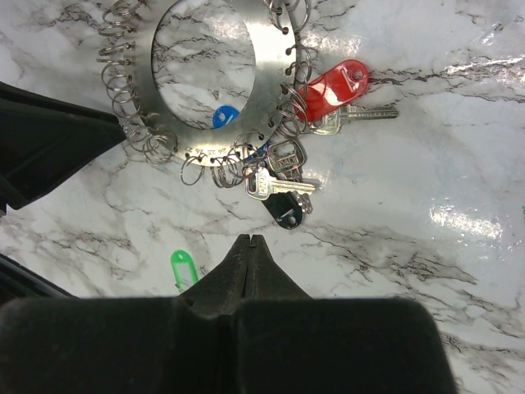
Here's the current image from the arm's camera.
A lid slides in horizontally and hides the red key at (345,82) only after hiding the blue tag at (225,115). From which side of the image does it enter: right or left? Left
If only the left half of the picture were kept, would the red key at (345,82) be cropped out? Yes
